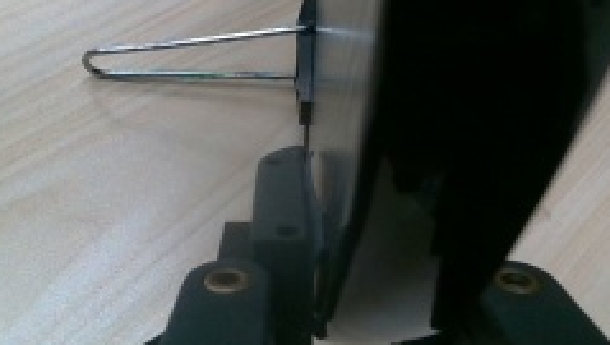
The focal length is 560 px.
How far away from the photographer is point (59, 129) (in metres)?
0.169

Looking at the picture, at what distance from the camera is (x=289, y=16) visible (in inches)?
8.36

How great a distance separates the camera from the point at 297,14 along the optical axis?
0.701ft

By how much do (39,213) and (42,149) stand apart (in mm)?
21

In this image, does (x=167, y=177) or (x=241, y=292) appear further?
(x=167, y=177)

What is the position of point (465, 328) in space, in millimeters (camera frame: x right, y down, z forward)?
(21, 21, 75)

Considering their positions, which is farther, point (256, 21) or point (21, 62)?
point (256, 21)

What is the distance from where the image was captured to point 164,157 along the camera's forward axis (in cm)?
17.3

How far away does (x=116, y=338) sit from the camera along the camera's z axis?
0.146 meters

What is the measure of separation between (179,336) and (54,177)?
0.380 feet

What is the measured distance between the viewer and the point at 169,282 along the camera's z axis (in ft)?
0.512

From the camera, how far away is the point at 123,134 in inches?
6.81

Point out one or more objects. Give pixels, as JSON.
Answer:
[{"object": "wire stand", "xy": [190, 60]}]

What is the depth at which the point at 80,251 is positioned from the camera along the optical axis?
154 millimetres

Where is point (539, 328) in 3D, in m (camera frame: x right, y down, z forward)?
(0.027, 0.018, 0.066)

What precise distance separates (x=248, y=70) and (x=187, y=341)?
0.144 meters

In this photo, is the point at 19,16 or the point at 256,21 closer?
the point at 19,16

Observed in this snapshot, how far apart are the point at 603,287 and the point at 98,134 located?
0.173m
